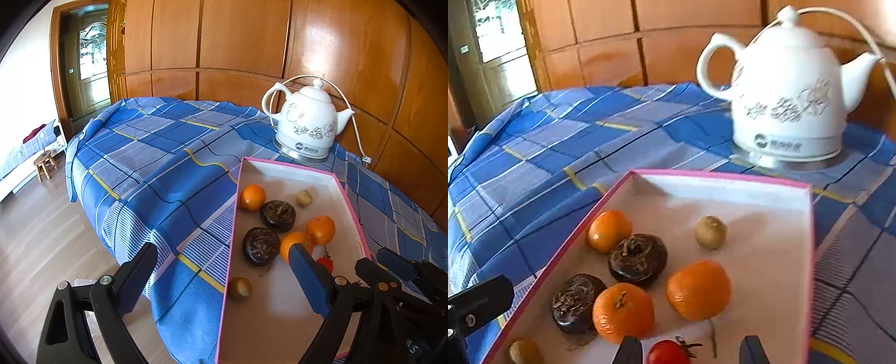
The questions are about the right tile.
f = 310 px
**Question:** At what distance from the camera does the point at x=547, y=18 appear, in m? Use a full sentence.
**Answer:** The depth of the point at x=547, y=18 is 1.083 m.

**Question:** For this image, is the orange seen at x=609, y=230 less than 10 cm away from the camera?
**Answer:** no

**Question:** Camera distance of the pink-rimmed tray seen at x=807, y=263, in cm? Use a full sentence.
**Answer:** The estimated depth of the pink-rimmed tray seen at x=807, y=263 from the camera is 18.9 cm.

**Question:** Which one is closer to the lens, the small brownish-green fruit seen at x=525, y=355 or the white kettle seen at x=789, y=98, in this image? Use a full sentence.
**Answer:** Of the small brownish-green fruit seen at x=525, y=355 and the white kettle seen at x=789, y=98, nearest the camera position is the small brownish-green fruit.

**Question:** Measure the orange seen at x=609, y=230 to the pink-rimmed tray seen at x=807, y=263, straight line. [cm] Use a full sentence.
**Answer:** From the orange seen at x=609, y=230 to the pink-rimmed tray seen at x=807, y=263 it is 15.5 cm.

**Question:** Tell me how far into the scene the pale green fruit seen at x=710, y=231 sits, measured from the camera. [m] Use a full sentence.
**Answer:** The z-distance from the camera to the pale green fruit seen at x=710, y=231 is 0.238 m.

